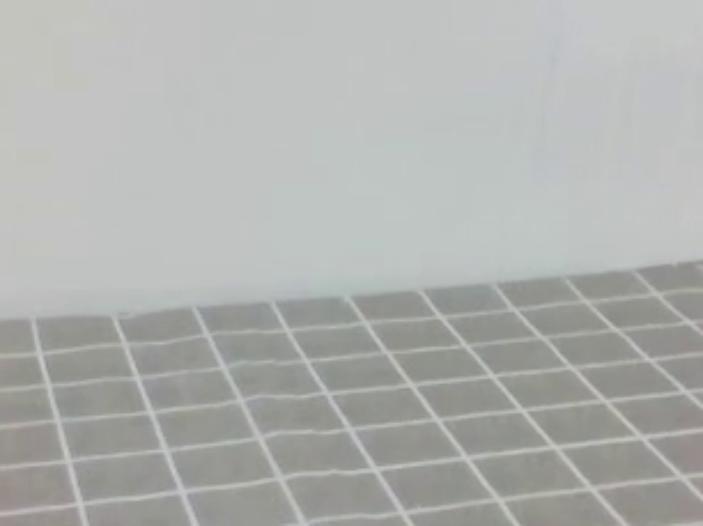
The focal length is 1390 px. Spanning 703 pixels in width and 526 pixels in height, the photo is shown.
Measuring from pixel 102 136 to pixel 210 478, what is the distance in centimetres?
22.4

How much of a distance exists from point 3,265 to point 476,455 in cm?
29.6

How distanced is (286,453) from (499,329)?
18.8 centimetres

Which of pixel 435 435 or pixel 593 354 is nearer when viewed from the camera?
pixel 435 435

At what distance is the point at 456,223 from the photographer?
86.5 centimetres

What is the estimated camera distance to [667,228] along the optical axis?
91.3cm

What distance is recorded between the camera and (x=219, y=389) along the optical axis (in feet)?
2.41

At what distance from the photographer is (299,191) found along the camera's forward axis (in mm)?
825

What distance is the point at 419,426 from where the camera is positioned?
0.71m

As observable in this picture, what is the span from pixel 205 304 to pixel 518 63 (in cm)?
23.3

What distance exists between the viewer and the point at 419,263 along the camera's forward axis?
86.7 cm

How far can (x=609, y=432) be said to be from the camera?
71.0 centimetres

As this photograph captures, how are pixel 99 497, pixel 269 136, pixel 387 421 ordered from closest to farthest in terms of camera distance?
1. pixel 99 497
2. pixel 387 421
3. pixel 269 136

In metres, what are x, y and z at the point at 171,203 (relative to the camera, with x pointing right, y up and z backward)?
(-0.104, 0.035, -0.803)

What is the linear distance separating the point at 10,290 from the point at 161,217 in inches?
3.84

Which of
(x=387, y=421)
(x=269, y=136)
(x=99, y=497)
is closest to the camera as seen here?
(x=99, y=497)

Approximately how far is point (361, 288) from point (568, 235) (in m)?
0.14

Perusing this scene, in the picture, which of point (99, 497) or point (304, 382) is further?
point (304, 382)

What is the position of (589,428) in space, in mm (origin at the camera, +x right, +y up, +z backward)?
(120, -84, -714)

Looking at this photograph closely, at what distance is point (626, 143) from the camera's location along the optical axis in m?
0.88

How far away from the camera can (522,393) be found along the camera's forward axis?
2.442ft

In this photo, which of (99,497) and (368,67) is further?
(368,67)

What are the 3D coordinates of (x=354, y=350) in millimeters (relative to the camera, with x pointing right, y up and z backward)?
(2, -49, -784)
